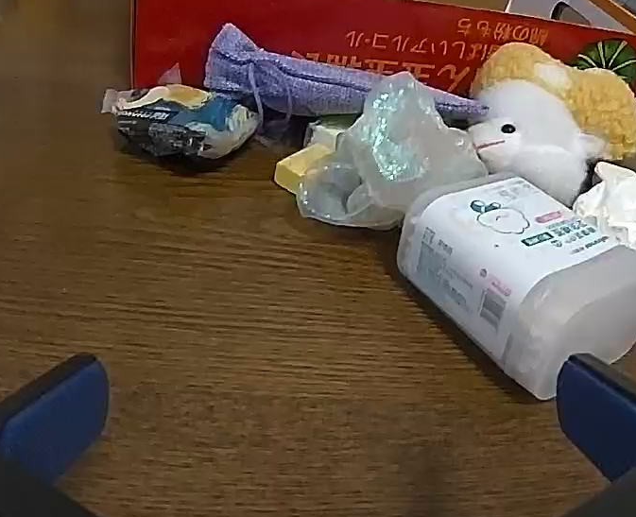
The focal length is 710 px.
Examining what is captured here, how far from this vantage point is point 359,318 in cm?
26.5

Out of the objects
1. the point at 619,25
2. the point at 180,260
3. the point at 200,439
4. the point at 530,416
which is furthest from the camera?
the point at 619,25

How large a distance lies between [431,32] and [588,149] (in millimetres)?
120

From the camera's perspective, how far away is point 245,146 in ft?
1.163

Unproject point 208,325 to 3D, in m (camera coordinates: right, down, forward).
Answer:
(-0.039, 0.024, 0.250)

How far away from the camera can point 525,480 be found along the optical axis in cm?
21.2

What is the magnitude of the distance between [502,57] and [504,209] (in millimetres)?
144

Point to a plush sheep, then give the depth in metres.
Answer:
(556, 122), 0.322 metres

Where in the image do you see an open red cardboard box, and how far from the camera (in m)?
(386, 27), 0.377 m

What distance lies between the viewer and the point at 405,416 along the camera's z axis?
0.750ft

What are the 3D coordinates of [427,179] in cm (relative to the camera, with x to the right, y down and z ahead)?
(4.2, -3.0, 26.6)

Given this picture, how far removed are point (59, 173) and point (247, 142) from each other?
99 mm

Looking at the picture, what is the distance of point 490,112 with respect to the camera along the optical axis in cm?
33.1

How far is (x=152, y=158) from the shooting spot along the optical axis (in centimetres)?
33.5

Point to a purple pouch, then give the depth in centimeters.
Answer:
(300,75), 32.4 centimeters

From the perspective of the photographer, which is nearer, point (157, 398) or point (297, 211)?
point (157, 398)

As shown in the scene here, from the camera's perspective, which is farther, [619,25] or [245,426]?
[619,25]

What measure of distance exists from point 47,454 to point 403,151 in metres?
0.188

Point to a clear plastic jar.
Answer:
(518,283)

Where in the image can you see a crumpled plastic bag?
(386, 160)

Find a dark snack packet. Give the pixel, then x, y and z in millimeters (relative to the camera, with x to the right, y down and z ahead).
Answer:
(182, 122), at (-61, -60, 309)

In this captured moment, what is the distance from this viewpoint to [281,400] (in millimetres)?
228

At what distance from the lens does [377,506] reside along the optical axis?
0.199 meters
